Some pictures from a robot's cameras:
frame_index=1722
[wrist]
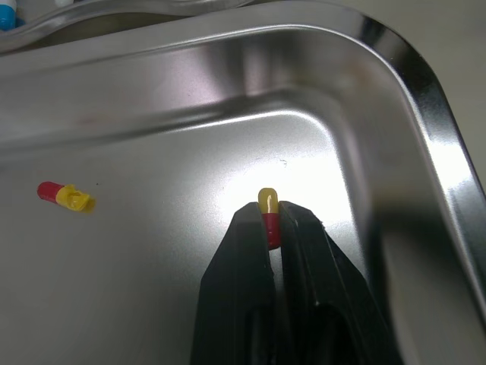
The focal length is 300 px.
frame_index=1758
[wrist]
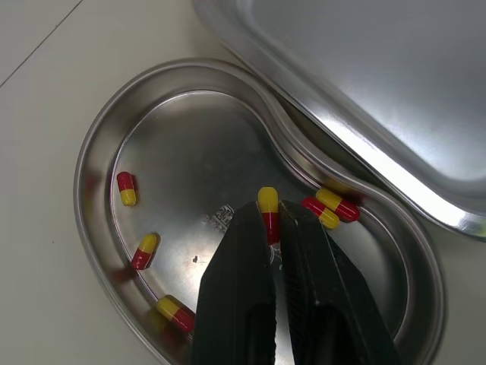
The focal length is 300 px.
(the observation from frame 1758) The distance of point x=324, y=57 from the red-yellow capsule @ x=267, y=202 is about 10.0 centimetres.
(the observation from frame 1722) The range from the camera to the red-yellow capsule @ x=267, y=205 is 10.4 centimetres.
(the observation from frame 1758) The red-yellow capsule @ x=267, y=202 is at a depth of 10.5 centimetres.
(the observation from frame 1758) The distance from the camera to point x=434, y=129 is 14.8 centimetres.
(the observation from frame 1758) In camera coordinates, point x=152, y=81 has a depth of 15.7 centimetres.
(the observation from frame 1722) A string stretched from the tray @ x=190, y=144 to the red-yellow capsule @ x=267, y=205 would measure 4.0 centimetres.
